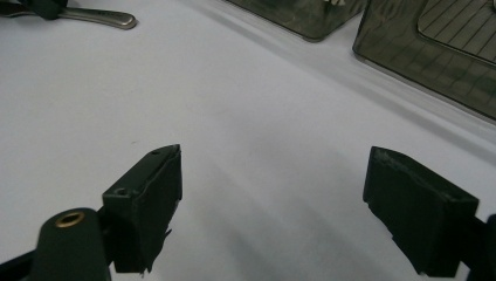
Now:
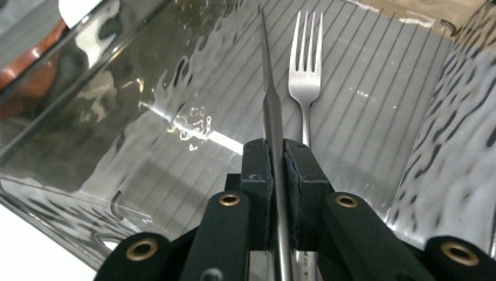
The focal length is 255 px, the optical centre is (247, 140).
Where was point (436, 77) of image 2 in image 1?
out of view
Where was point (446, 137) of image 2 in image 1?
out of view
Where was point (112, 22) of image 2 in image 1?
out of view
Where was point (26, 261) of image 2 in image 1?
[288, 72]
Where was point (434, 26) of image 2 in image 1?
out of view
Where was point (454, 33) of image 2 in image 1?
out of view
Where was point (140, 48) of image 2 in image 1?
out of view
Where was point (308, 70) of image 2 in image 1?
out of view
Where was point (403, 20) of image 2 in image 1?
out of view
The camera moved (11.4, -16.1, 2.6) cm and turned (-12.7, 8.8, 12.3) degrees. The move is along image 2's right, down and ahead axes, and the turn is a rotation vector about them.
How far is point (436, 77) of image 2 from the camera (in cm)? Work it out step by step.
Same point in image 1: out of view, so can't triangulate
Estimated depth ≈ 18.6 cm
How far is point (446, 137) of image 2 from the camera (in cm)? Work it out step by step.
Same point in image 1: out of view, so can't triangulate
Estimated depth ≈ 13.4 cm
